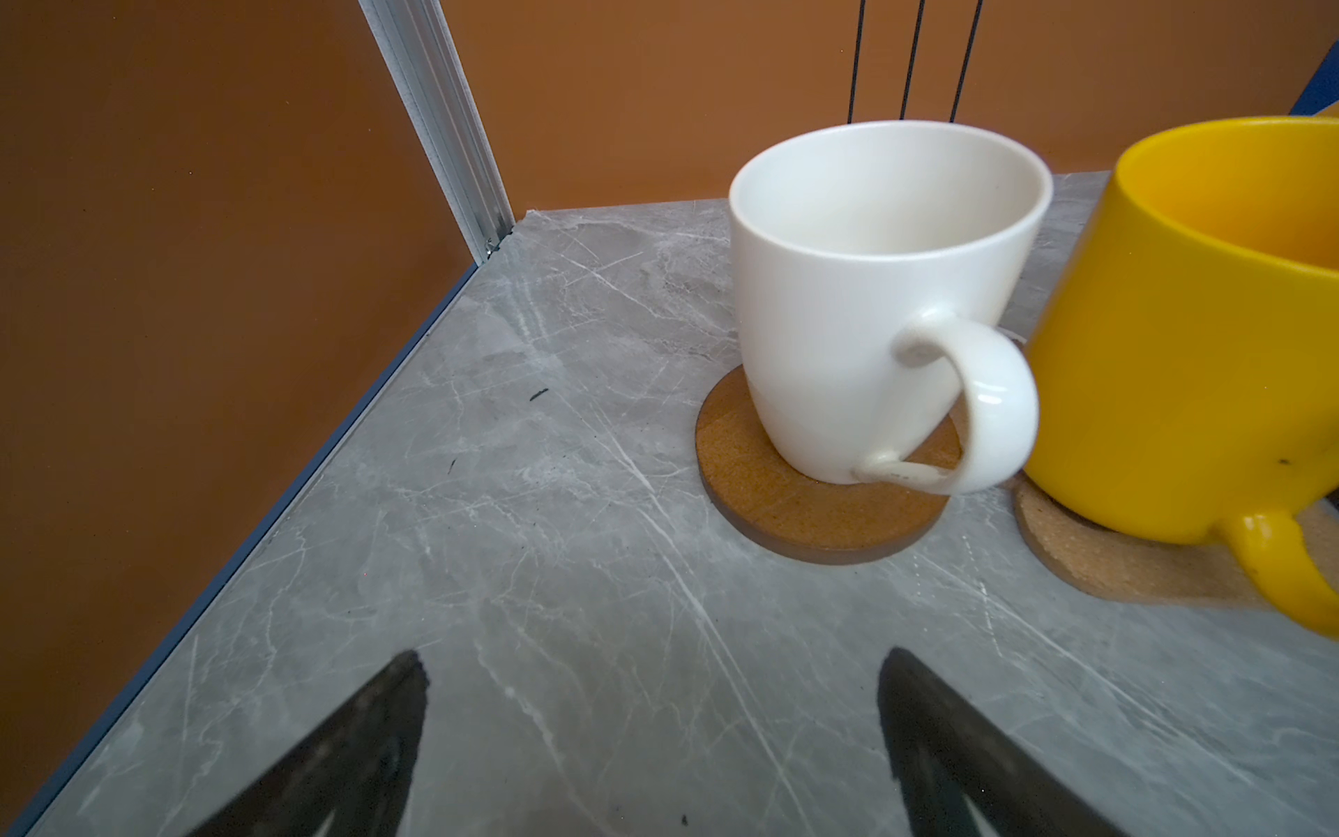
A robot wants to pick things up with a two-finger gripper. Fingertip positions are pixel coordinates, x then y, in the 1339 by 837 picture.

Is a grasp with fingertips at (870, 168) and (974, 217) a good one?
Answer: No

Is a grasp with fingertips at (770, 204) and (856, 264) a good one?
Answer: Yes

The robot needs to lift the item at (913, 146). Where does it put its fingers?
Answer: [[719, 285], [1031, 312]]

